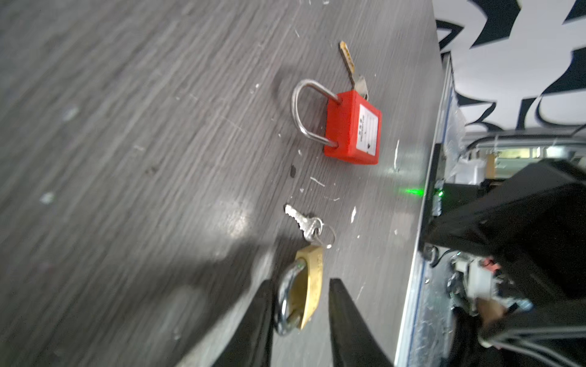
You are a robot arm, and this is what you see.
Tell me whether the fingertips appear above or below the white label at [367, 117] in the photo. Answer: Below.
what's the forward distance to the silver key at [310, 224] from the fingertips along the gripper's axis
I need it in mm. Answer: 43 mm.
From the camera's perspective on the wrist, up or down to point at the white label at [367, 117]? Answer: Up.
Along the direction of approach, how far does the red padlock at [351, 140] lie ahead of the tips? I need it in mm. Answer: 61 mm.
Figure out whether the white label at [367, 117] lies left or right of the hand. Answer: Right.
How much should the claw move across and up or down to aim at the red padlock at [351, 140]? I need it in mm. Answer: Right by 33 mm, up by 49 mm.
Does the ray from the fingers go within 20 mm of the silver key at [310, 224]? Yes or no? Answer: Yes.
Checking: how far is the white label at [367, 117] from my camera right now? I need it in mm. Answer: 141 mm.
